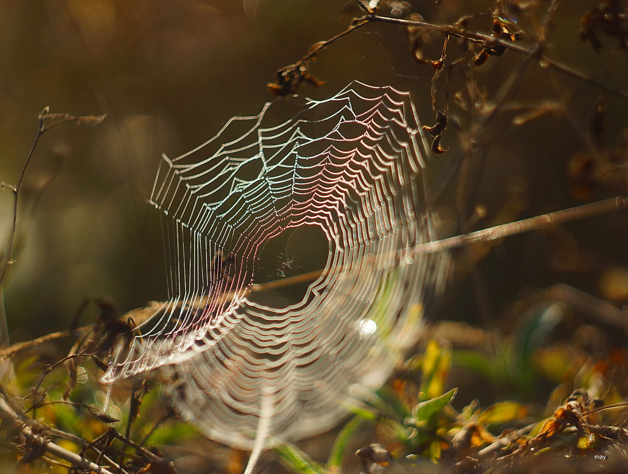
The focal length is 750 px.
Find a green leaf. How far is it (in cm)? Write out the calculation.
Position in the image: (431, 407)
Opposite edges: (410, 421), (457, 390)
Apparent size = sqrt((457 - 410)^2 + (421 - 390)^2) = 56 px
Real size: about 1.9 cm
Depth = focal length * real size / apparent size = 750 * 1.9 / 56 = 25.4 cm
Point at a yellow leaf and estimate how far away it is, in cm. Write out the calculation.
Position in the image: (502, 413)
Opposite edges: (478, 418), (527, 408)
Apparent size = sqrt((527 - 478)^2 + (418 - 408)^2) = 50 px
Real size: about 1.8 cm
Depth = focal length * real size / apparent size = 750 * 1.8 / 50 = 27.0 cm
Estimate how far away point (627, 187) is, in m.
0.310
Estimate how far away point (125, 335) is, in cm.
26.5
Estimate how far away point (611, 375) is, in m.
0.278
